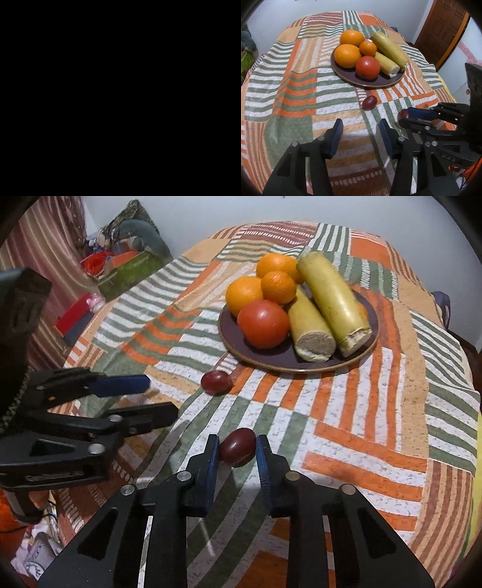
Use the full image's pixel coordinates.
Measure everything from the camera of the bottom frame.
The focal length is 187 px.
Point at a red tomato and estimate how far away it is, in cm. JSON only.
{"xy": [263, 324], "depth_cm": 15.3}
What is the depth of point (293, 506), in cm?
6.3
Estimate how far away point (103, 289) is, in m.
1.07
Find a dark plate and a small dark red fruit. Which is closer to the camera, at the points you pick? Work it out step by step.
Dark plate: at (238, 347), depth ≈ 18.5 cm
Small dark red fruit: at (216, 383), depth ≈ 15.4 cm
Depths: 15.4 < 18.5
Closer: small dark red fruit
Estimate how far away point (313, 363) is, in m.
0.15
